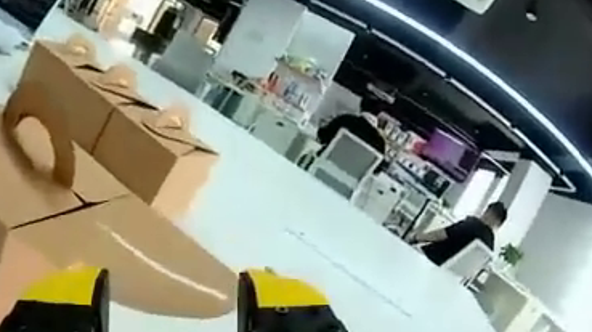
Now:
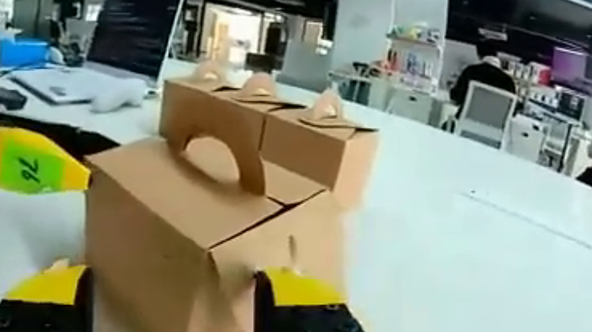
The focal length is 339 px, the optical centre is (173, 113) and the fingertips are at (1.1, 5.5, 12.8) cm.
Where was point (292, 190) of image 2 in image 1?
[99, 190]
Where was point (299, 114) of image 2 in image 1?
[144, 116]
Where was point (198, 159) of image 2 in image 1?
[23, 139]
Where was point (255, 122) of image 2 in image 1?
[102, 111]
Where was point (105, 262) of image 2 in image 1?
out of view
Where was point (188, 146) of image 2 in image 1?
[20, 124]
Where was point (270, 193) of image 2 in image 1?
[76, 188]
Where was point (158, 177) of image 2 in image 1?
out of view
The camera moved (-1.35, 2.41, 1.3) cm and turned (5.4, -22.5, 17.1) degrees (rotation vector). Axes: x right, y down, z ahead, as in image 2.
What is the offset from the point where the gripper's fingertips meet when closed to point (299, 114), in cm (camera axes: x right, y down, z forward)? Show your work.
In image 1: (144, 116)
Lens distortion: small
Without the rotation = (144, 116) rotated by (-5.4, 22.5, -17.1) degrees = (286, 137)
Shift in y = 137 − 114 = 23 px
Pixels from centre = 137 − 113 = 24 px
Depth = (focal length × move down − pixels from centre × move ahead) ÷ shift = (339 × 2.41 − 24 × 1.3) ÷ 23 = (816.99 − 31.2) ÷ 23 = 785.79 ÷ 23 = 34.2 cm
Right of the camera ≈ 13.3 cm
Down from the camera ≈ 0.1 cm
From the fingertips = (right, down, depth) − fingertips = (13.3, 0.1, 34.2) − (1.1, 5.5, 12.8) = (12.2, -5.4, 21.4) cm
Would the fingertips close on that exact spot? no
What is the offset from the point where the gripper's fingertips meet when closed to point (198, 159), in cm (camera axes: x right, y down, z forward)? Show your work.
In image 1: (23, 139)
Lens distortion: too large to triangulate
Depth by eye ≈ 17.8 cm
Right of the camera = (x − centre x) × depth ÷ focal length = (198 − 173) × 17.8 ÷ 339 = 1.3 cm
Down from the camera = (y − centre y) × depth ÷ focal length = (159 − 113) × 17.8 ÷ 339 = 2.4 cm
From the fingertips = (right, down, depth) − fingertips = (1.3, 2.4, 17.8) − (1.1, 5.5, 12.8) = (0.2, -3.1, 5.0) cm
Would the fingertips close on that exact spot? no
